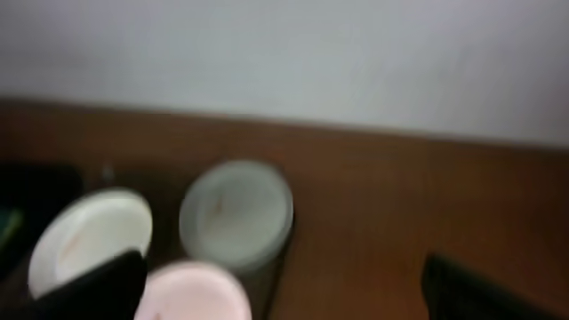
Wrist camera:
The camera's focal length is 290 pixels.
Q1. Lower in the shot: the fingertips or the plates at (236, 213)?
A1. The fingertips

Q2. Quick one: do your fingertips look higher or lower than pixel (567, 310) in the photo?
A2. Higher

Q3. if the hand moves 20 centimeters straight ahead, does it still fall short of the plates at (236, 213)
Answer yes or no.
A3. Yes

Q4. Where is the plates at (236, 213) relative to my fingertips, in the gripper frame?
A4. 7.9 centimeters to the left / 21.7 centimeters down / 33.6 centimeters forward

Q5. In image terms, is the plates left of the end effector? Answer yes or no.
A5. Yes

